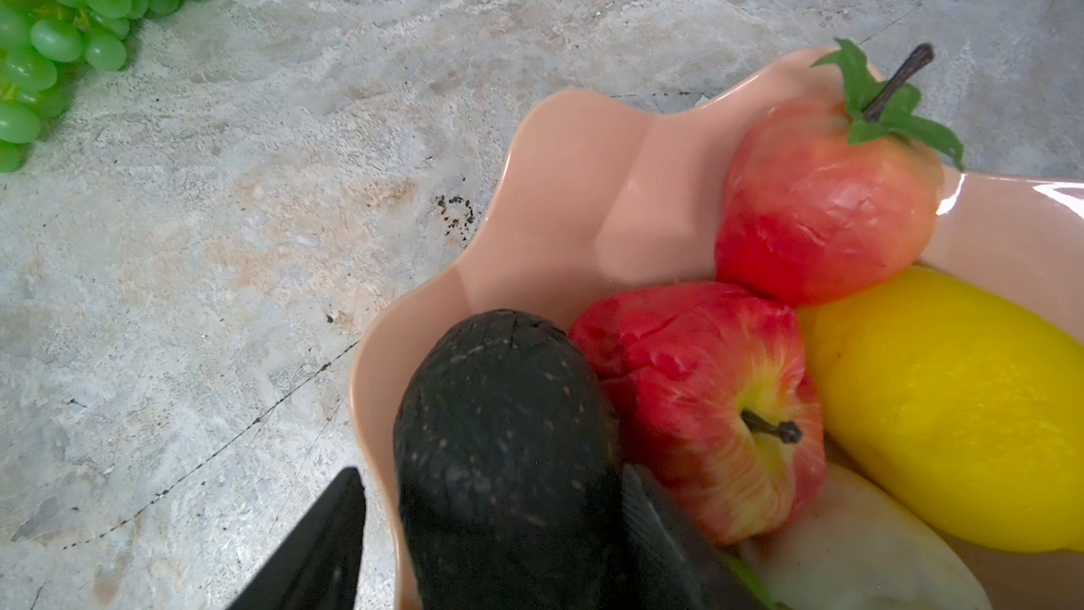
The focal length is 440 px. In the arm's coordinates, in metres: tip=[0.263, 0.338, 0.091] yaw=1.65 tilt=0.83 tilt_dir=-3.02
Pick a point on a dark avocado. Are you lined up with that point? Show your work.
Dark avocado: pixel (530, 536)
Where the gripper would land if lowered straight down: (484, 490)
Error right in the picture ~ 0.009 m
Error up in the picture ~ -0.004 m
Picture right, in the arm's axes = (cos(yaw), sin(yaw)) = (cos(1.65), sin(1.65)) = (-0.079, 0.997)
Picture up, in the arm's axes = (-sin(yaw), cos(yaw)) = (-0.997, -0.079)
Move = error right * picture right + error up * picture up = 0.009 * (-0.079, 0.997) + (-0.004) * (-0.997, -0.079) = (0.003, 0.009) m
New position = tip + move = (0.263, 0.338) + (0.003, 0.009) = (0.266, 0.347) m
Distance to move = sqrt(0.003**2 + 0.009**2) = 0.009 m
Lined up (within 0.02 m)? 0.009 < 0.02, so yes
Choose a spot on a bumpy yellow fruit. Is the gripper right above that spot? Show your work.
Bumpy yellow fruit: pixel (952, 383)
Where the gripper would land if lowered straight down: (484, 490)
Error right in the picture ~ 0.122 m
Error up in the picture ~ 0.020 m
Picture right, in the arm's axes = (cos(yaw), sin(yaw)) = (cos(1.65), sin(1.65)) = (-0.079, 0.997)
Picture up, in the arm's axes = (-sin(yaw), cos(yaw)) = (-0.997, -0.079)
Move = error right * picture right + error up * picture up = 0.122 * (-0.079, 0.997) + 0.020 * (-0.997, -0.079) = (-0.030, 0.120) m
New position = tip + move = (0.263, 0.338) + (-0.030, 0.120) = (0.233, 0.458) m
Distance to move = sqrt((-0.030)**2 + 0.120**2) = 0.124 m
Lined up (within 0.02 m)? 0.124 >= 0.02, so no
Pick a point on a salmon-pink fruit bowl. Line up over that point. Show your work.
Salmon-pink fruit bowl: pixel (598, 224)
Where the gripper would land if lowered straight down: (484, 490)
Error right in the picture ~ 0.042 m
Error up in the picture ~ 0.079 m
Picture right, in the arm's axes = (cos(yaw), sin(yaw)) = (cos(1.65), sin(1.65)) = (-0.079, 0.997)
Picture up, in the arm's axes = (-sin(yaw), cos(yaw)) = (-0.997, -0.079)
Move = error right * picture right + error up * picture up = 0.042 * (-0.079, 0.997) + 0.079 * (-0.997, -0.079) = (-0.082, 0.036) m
New position = tip + move = (0.263, 0.338) + (-0.082, 0.036) = (0.181, 0.374) m
Distance to move = sqrt((-0.082)**2 + 0.036**2) = 0.090 m
Lined up before moving (within 0.02 m)? 0.090 >= 0.02, so no
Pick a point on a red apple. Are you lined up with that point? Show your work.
Red apple: pixel (693, 350)
Where the gripper would land if lowered straight down: (484, 490)
Error right in the picture ~ 0.053 m
Error up in the picture ~ 0.029 m
Picture right, in the arm's axes = (cos(yaw), sin(yaw)) = (cos(1.65), sin(1.65)) = (-0.079, 0.997)
Picture up, in the arm's axes = (-sin(yaw), cos(yaw)) = (-0.997, -0.079)
Move = error right * picture right + error up * picture up = 0.053 * (-0.079, 0.997) + 0.029 * (-0.997, -0.079) = (-0.033, 0.051) m
New position = tip + move = (0.263, 0.338) + (-0.033, 0.051) = (0.230, 0.389) m
Distance to move = sqrt((-0.033)**2 + 0.051**2) = 0.061 m
Lined up (within 0.02 m)? 0.061 >= 0.02, so no
